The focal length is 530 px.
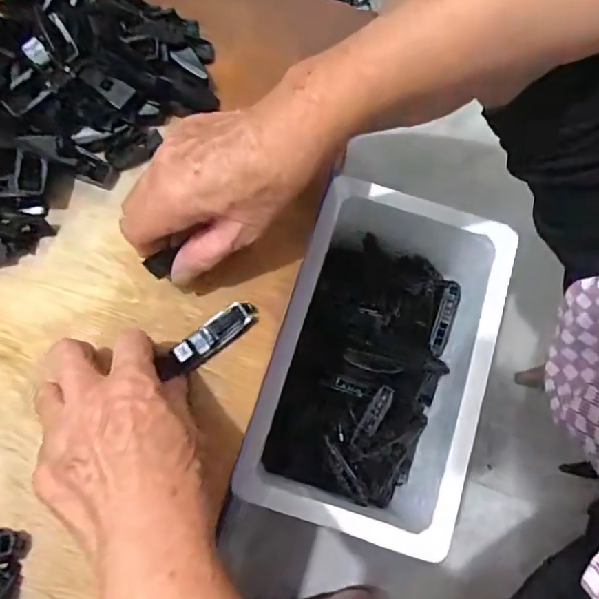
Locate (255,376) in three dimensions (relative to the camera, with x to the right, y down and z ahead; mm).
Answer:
(-29, 51, 347)

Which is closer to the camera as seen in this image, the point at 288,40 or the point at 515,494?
the point at 288,40

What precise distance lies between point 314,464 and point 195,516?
0.305 m

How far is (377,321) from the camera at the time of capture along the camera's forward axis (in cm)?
55.5

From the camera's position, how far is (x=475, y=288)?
51.7 cm

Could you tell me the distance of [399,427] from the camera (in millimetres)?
536

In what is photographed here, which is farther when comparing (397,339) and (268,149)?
(397,339)

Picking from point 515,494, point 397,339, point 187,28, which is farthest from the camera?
point 515,494

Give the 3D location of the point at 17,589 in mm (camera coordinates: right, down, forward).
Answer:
(-162, 167, 303)

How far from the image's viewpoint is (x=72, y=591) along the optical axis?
30.7 cm

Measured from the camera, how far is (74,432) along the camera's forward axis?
0.256 metres

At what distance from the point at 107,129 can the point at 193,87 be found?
2.65 inches

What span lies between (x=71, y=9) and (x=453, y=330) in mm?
435

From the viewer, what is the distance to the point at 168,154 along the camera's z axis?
0.291 meters

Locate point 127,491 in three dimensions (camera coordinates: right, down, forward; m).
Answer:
(-0.076, 0.085, 0.234)

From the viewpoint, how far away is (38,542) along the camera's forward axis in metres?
0.313

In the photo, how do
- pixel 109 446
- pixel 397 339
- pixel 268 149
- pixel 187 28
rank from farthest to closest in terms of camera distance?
pixel 397 339 → pixel 187 28 → pixel 268 149 → pixel 109 446

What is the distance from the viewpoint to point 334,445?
532mm

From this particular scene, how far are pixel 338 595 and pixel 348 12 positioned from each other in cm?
57.7

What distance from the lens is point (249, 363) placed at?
0.350 meters

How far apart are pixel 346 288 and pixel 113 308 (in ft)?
0.886

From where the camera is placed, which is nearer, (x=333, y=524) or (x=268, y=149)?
(x=268, y=149)

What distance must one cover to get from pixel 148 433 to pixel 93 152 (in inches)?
8.41
